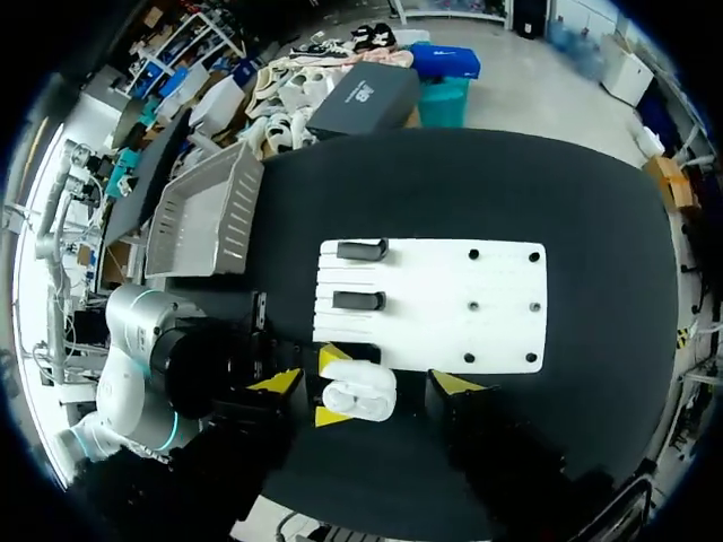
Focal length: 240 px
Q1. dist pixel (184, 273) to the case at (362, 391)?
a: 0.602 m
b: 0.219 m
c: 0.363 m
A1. c

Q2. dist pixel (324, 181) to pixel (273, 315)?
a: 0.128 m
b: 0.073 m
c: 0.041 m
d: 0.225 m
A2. d

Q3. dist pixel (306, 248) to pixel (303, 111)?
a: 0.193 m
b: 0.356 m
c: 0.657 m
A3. c

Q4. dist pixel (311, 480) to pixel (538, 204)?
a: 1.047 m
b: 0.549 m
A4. b

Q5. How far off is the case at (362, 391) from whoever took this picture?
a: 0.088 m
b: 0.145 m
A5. b

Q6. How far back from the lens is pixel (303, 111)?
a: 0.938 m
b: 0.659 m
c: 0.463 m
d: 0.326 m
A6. b

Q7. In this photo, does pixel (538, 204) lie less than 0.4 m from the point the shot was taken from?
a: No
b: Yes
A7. b

